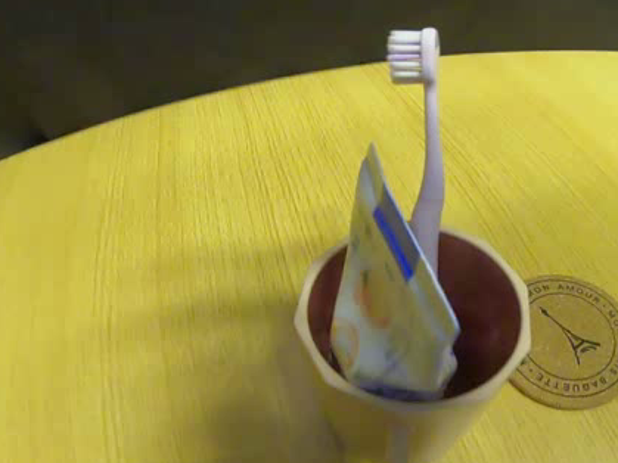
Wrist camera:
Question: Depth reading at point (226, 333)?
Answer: 10.1in.

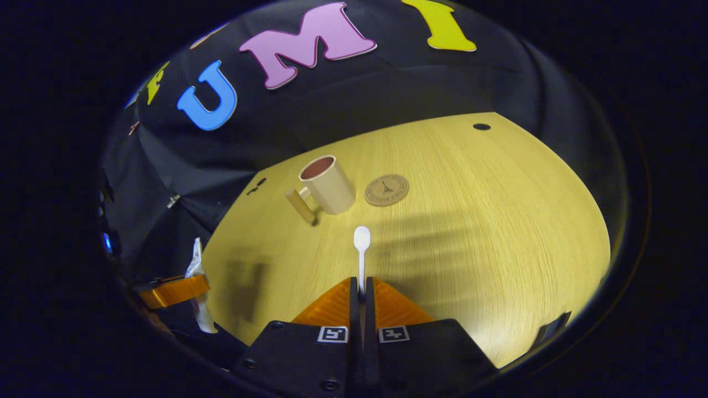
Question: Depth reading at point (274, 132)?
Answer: 22.4in.

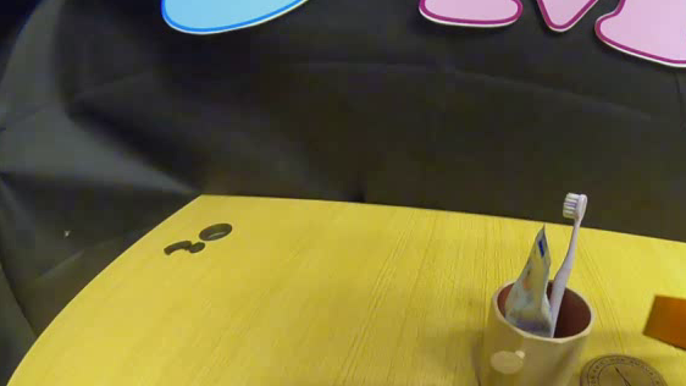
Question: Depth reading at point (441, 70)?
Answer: 18.7in.

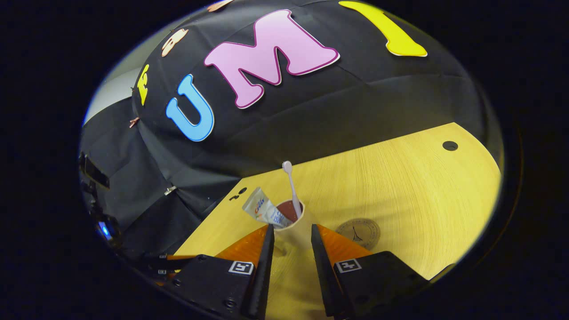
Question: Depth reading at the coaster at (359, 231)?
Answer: 7.9in.

